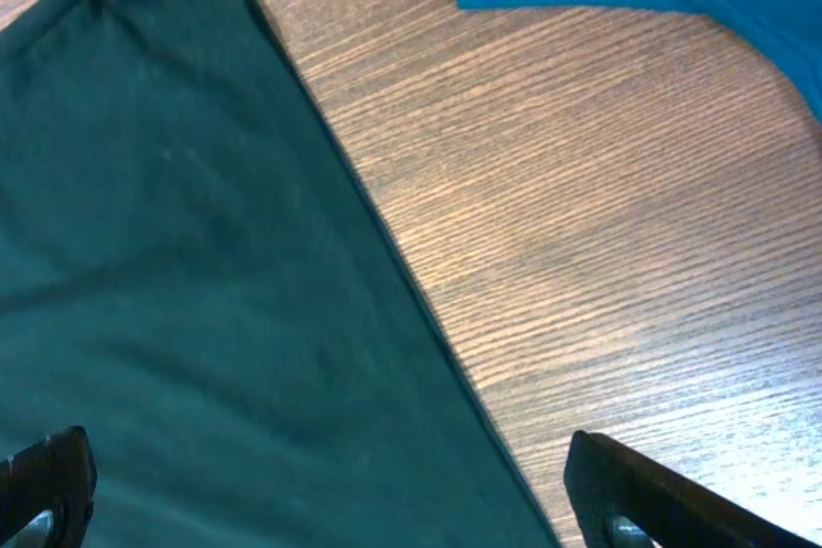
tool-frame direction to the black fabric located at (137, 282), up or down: down
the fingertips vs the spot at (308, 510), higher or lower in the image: higher
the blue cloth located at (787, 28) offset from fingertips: right: 16.4 centimeters; up: 7.8 centimeters; forward: 13.2 centimeters
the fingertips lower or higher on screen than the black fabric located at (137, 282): lower
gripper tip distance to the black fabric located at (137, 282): 19.1 centimeters
